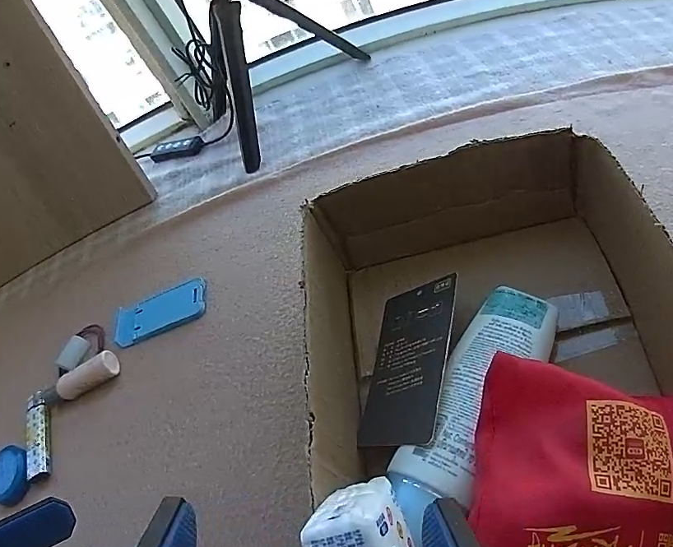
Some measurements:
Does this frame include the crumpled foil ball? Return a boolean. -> false
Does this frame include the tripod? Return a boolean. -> true
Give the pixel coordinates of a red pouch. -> (x=593, y=507)
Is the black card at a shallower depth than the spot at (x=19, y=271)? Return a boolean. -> true
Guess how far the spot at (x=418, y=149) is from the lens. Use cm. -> 38.8
